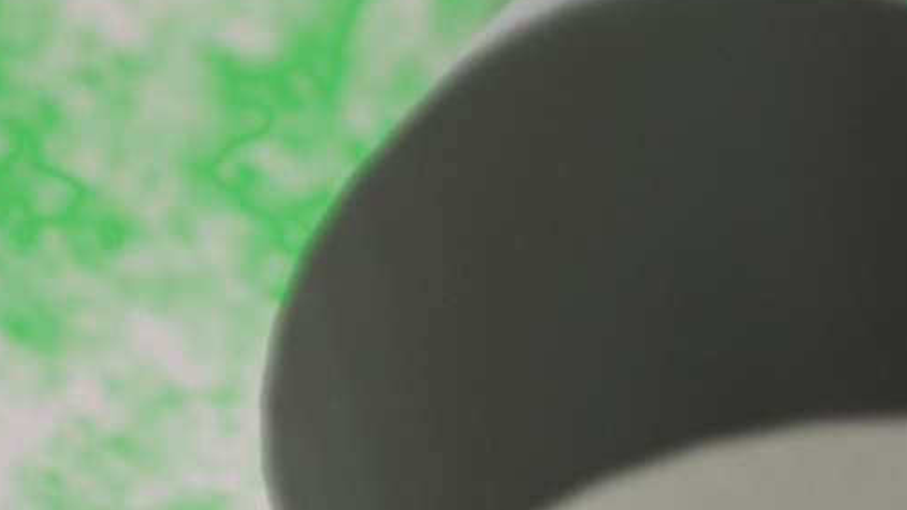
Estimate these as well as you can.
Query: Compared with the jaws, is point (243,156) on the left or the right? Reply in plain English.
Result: To center on point (243,156), the arm must translate left.
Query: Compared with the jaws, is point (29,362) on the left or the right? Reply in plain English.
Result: To center on point (29,362), the arm must translate left.
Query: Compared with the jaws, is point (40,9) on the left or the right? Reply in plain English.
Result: To center on point (40,9), the arm must translate left.
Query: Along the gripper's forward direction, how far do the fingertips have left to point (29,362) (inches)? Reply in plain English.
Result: The along-axis distance from the fingertips to point (29,362) works out to 0.3 in.
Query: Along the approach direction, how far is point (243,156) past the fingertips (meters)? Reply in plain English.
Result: Along where the gripper points, the separation between its tips and point (243,156) is 0.008 m.
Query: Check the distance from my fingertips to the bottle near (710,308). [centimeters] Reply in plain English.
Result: The distance from the fingertips to the bottle near (710,308) is 9.7 cm.
